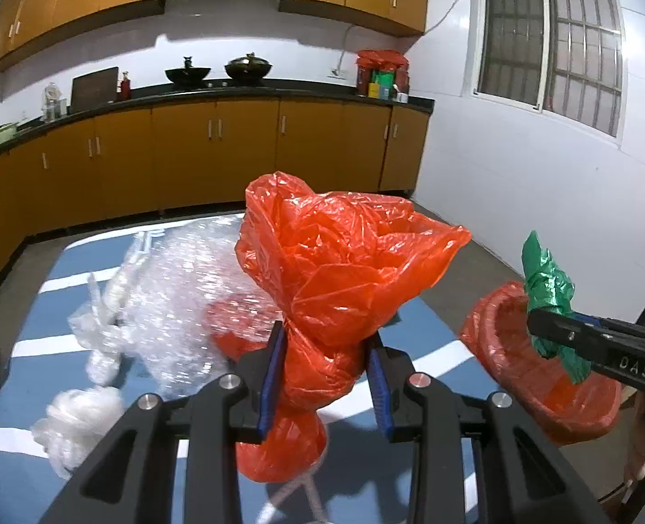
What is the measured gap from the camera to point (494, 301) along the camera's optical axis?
347mm

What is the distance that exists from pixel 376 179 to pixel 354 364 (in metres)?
2.04

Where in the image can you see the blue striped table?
(54, 373)

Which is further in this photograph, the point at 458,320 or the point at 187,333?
the point at 458,320

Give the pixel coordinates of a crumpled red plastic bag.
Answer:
[340, 274]

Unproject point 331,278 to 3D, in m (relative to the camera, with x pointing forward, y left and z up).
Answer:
(0.093, -0.003, -0.005)

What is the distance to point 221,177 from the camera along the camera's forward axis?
1.56 metres

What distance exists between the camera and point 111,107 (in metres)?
1.03

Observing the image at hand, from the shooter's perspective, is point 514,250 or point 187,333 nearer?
point 187,333

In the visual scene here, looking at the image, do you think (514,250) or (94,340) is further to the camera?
(514,250)

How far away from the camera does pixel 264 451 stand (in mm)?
105

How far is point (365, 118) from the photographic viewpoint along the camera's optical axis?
168.4cm

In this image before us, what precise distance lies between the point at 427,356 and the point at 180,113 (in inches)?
64.04

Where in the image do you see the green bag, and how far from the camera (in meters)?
(548, 292), 0.146 meters

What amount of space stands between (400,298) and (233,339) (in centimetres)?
16.1

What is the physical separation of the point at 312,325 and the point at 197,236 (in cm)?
20.9

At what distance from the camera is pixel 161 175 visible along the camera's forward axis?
54.69 inches

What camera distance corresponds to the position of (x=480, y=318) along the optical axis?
323 mm

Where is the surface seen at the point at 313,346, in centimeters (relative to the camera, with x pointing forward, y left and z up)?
(9.8, 0.3, -3.1)

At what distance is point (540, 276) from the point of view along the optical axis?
154 mm
